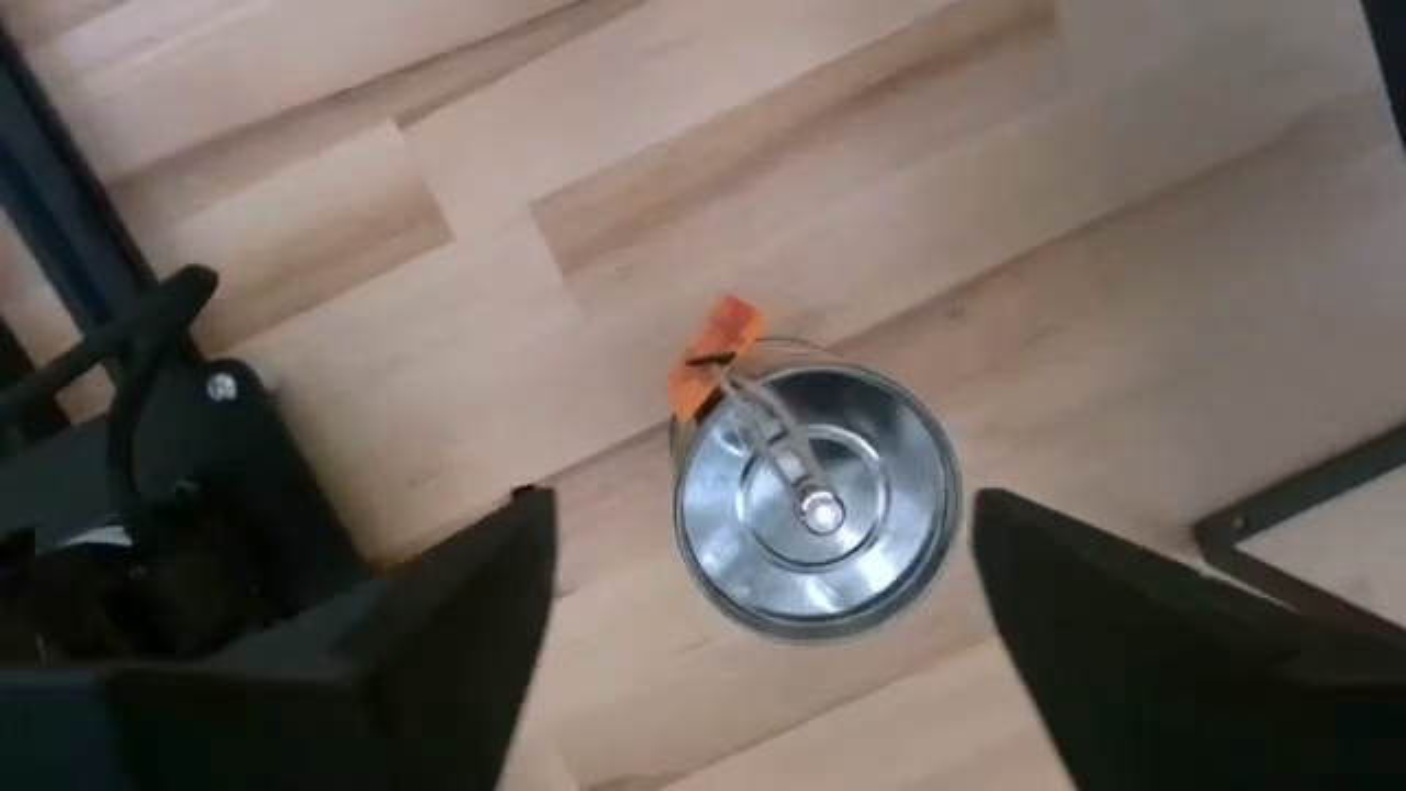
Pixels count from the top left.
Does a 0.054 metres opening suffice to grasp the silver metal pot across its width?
Nope.
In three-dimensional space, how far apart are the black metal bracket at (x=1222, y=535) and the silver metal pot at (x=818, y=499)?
0.209 metres.
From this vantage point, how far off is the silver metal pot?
0.182 metres.
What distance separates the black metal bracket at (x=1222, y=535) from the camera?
0.285 metres.
